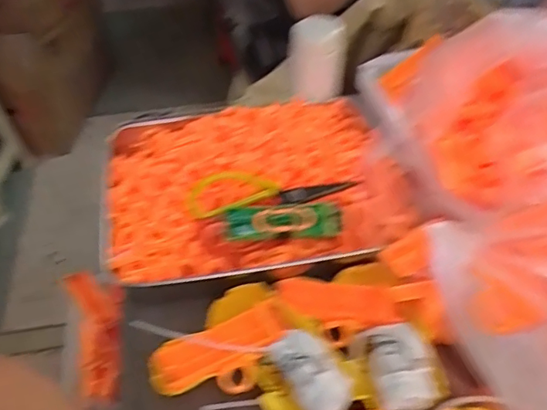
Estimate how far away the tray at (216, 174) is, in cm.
54.4
